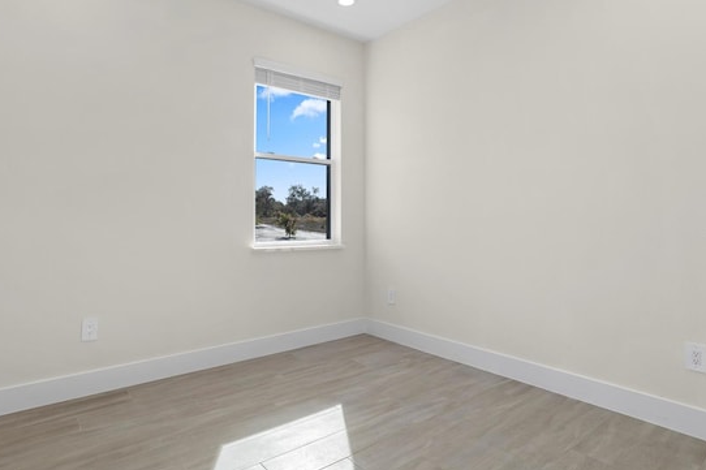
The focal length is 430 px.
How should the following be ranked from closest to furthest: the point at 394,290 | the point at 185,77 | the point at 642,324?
the point at 642,324
the point at 185,77
the point at 394,290

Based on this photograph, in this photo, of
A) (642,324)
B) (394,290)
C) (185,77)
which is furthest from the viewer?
(394,290)

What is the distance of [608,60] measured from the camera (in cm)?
239

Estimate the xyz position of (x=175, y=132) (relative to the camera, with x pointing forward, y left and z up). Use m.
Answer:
(2.80, 1.17, 0.68)

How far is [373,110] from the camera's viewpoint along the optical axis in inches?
151

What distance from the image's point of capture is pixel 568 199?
258 cm

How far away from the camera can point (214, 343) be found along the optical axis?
3014 mm

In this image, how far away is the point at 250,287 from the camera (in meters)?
3.20

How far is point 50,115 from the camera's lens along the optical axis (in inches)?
92.4

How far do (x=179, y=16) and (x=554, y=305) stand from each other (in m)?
3.01

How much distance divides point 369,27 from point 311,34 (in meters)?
0.48

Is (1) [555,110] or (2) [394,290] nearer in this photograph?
(1) [555,110]

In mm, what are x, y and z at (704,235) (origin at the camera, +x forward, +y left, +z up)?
(2096, -1645, 0)

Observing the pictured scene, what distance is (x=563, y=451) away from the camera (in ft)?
6.40

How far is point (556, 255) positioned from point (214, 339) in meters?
2.31

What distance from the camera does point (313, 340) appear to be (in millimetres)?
3548

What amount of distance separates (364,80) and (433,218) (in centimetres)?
147

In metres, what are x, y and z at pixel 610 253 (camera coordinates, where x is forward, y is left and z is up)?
(2.41, -1.39, -0.10)

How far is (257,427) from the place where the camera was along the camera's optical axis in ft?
6.96

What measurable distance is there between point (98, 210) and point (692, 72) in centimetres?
321

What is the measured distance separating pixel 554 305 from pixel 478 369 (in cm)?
71

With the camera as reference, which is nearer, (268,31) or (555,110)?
(555,110)

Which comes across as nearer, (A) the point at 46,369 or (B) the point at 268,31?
(A) the point at 46,369
